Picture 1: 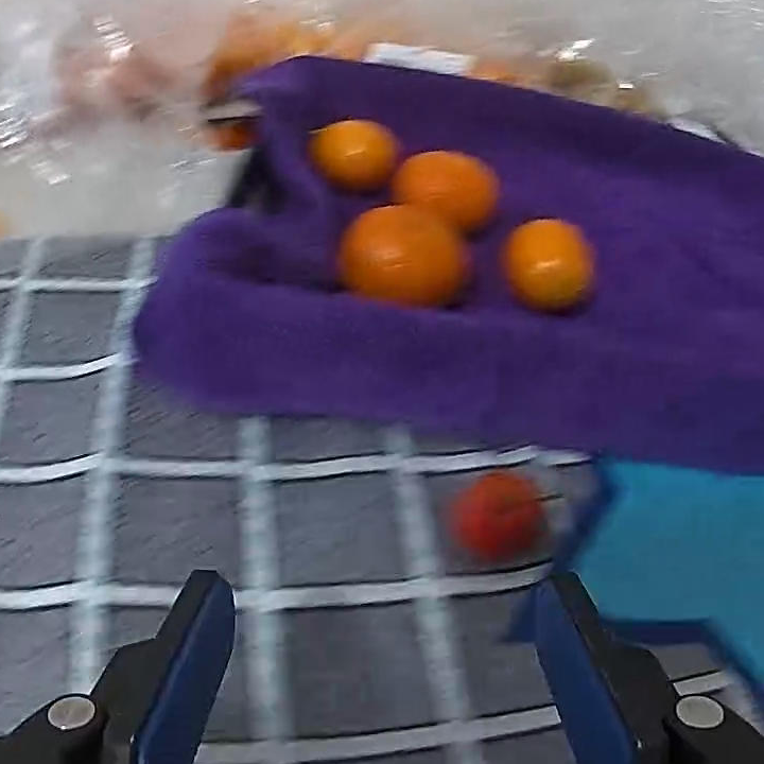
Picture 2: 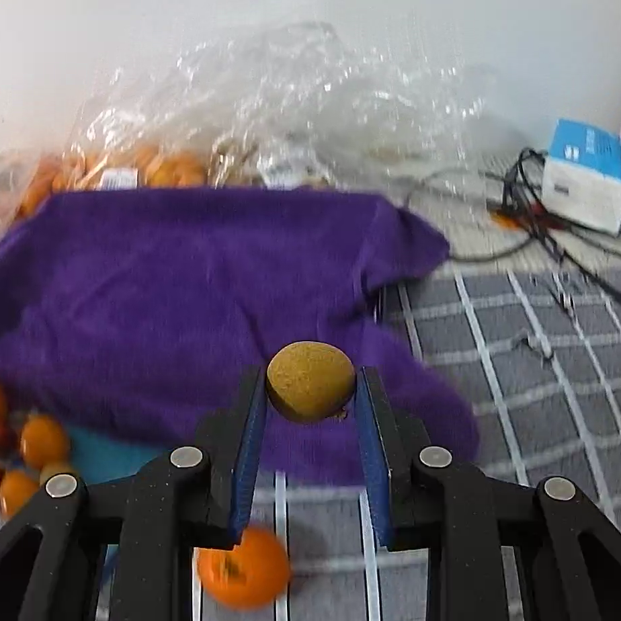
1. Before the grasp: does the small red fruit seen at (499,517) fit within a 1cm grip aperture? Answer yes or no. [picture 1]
no
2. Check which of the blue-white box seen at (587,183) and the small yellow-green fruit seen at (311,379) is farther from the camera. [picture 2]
the blue-white box
